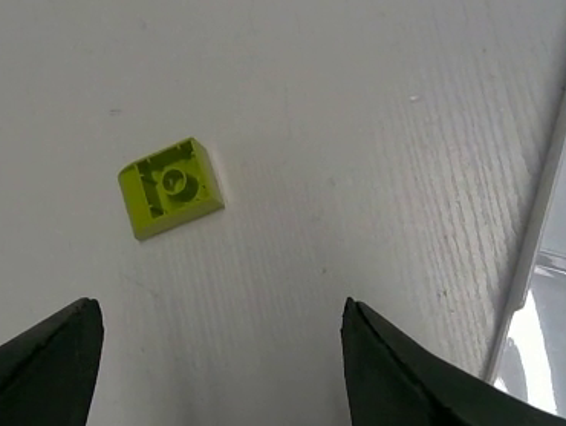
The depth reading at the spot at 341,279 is 11 in.
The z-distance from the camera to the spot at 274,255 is 11 in.
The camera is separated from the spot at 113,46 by 13 in.
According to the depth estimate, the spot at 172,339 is 11 in from the camera.
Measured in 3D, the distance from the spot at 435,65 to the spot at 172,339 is 7 in.
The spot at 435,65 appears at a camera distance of 11 in.
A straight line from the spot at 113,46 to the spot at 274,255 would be 6 in long.
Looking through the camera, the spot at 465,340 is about 10 in away.
